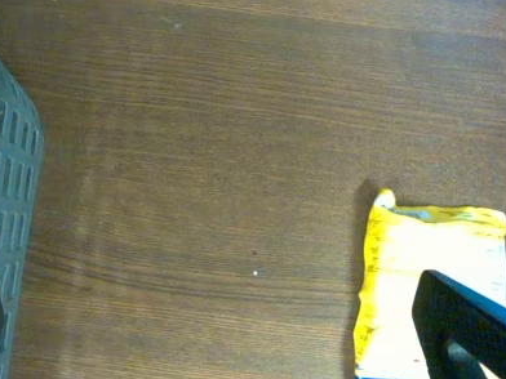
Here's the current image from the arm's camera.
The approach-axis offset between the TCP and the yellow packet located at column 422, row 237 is 8.1 in.
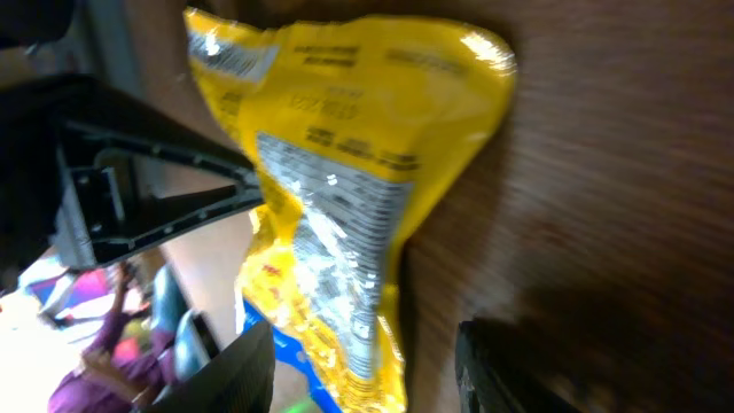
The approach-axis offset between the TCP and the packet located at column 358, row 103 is 0.7 in.
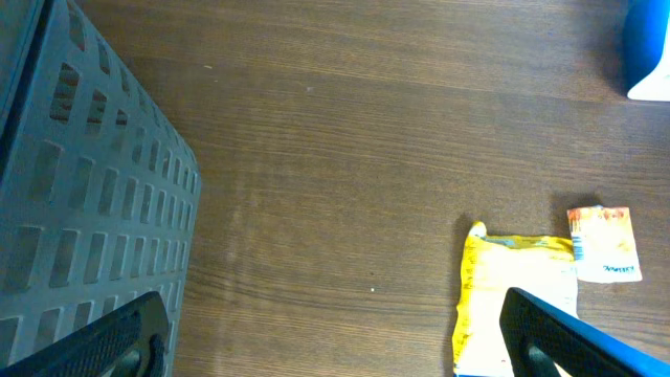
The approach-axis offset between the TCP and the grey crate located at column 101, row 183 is 4.1 in.
